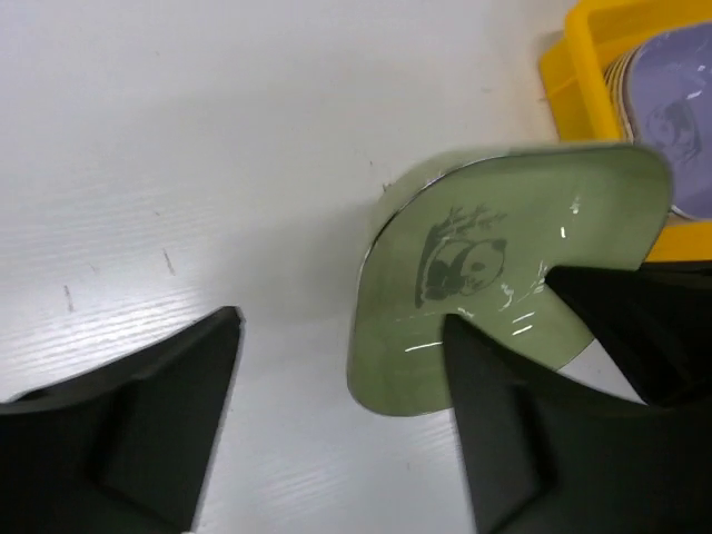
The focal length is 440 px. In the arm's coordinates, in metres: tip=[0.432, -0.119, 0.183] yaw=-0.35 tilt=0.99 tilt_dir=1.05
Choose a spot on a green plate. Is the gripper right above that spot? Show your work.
Green plate: pixel (473, 227)
Spot straight below the gripper: (289, 314)
Offset right in the image ≈ 0.072 m
Offset up in the image ≈ 0.043 m
Image right, in the arm's axes = (cos(yaw), sin(yaw)) = (cos(-0.35), sin(-0.35)) = (0.939, -0.343)
Image up, in the arm's axes = (-sin(yaw), cos(yaw)) = (0.343, 0.939)
Move = offset right × image right + offset up × image up = 0.072 × (0.939, -0.343) + 0.043 × (0.343, 0.939) = (0.082, 0.016) m
Goal = tip + move = (0.432, -0.119) + (0.082, 0.016) = (0.514, -0.103) m
Distance to move = √(0.082² + 0.016²) = 0.084 m
Lined up (within 0.02 m)? 0.084 ≥ 0.02, so no
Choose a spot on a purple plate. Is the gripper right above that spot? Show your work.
Purple plate: pixel (669, 95)
Spot straight below the gripper: (289, 314)
Offset right in the image ≈ 0.305 m
Offset up in the image ≈ 0.184 m
Image right, in the arm's axes = (cos(yaw), sin(yaw)) = (cos(-0.35), sin(-0.35)) = (0.939, -0.343)
Image up, in the arm's axes = (-sin(yaw), cos(yaw)) = (0.343, 0.939)
Move = offset right × image right + offset up × image up = 0.305 × (0.939, -0.343) + 0.184 × (0.343, 0.939) = (0.350, 0.068) m
Goal = tip + move = (0.432, -0.119) + (0.350, 0.068) = (0.782, -0.051) m
Distance to move = √(0.350² + 0.068²) = 0.357 m
Lined up (within 0.02 m)? 0.357 ≥ 0.02, so no
